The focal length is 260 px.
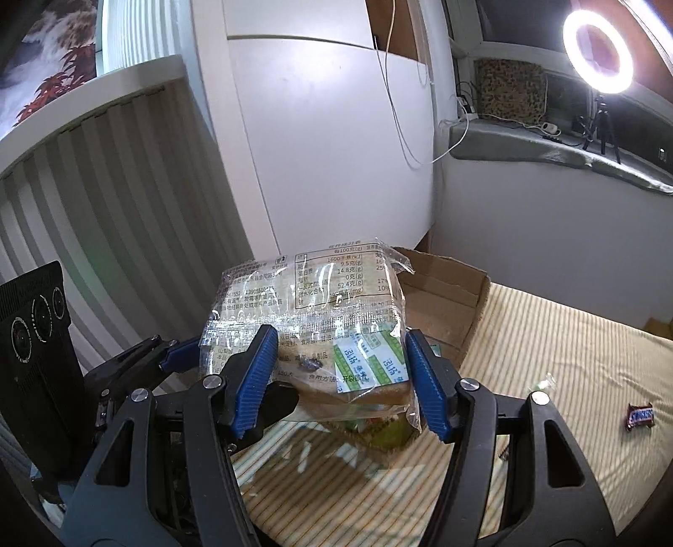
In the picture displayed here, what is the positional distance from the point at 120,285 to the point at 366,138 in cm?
44.7

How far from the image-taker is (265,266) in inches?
5.73

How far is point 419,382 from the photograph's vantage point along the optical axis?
3.48 inches

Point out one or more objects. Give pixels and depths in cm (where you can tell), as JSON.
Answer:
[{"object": "striped bedcover", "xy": [547, 337], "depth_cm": 25.5}, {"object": "small clear wrapper", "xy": [543, 383]}, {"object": "open cardboard box", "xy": [446, 286], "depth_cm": 34.8}, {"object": "chocolate bar", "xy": [640, 415]}, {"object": "white cabinet", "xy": [328, 147], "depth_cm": 34.0}, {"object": "ring light", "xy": [597, 51]}]

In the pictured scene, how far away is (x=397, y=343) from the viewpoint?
0.345ft

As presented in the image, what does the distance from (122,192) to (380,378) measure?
1.138 feet

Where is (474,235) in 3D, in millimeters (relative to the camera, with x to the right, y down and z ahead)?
(439, -98, 748)

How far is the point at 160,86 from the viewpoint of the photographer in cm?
16.8

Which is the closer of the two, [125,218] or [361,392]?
[361,392]

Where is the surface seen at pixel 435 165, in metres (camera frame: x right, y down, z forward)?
(0.294, -0.302, 0.701)

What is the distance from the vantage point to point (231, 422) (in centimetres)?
6.1

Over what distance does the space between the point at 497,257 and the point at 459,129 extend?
1.370 feet

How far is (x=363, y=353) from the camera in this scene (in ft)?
0.343

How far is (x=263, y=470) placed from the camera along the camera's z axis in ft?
0.630

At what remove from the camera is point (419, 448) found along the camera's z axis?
195 mm

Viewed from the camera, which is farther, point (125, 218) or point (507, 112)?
point (507, 112)

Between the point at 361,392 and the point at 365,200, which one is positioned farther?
the point at 365,200

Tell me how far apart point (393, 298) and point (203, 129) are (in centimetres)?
23.2
